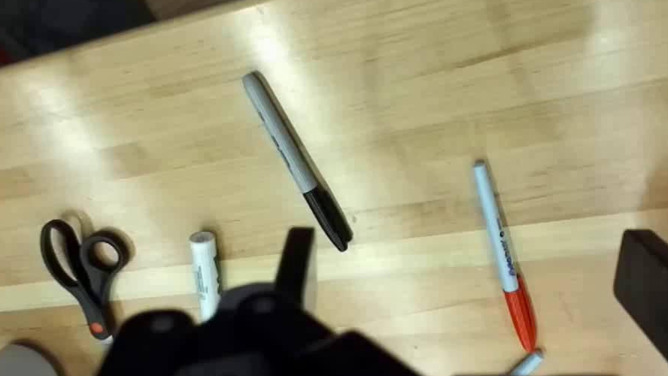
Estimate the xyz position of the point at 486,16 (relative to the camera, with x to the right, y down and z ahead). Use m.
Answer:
(0.087, -0.099, 0.312)

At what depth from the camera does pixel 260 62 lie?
364 mm

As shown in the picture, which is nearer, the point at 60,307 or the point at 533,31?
the point at 533,31

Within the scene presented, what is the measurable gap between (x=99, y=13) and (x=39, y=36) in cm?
20.2

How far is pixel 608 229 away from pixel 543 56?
0.12 metres

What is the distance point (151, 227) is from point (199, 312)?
0.269ft

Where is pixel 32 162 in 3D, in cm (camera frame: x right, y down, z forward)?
(-23.9, -2.1, 45.4)

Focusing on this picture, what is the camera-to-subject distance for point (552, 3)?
0.30m

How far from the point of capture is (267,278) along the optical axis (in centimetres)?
43.1

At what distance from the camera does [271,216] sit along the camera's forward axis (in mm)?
407

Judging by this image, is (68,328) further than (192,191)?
Yes

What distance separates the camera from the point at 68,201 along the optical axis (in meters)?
0.46

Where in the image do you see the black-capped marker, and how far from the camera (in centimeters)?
(291, 151), 37.3 centimeters

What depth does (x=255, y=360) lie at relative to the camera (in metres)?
0.11

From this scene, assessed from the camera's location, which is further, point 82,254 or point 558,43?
point 82,254

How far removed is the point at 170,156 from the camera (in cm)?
41.3

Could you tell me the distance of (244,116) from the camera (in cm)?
38.3

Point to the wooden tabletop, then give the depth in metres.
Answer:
[607, 62], 0.301 metres

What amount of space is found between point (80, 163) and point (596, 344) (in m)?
0.40

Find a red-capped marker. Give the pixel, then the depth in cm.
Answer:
(499, 241), 35.2 cm
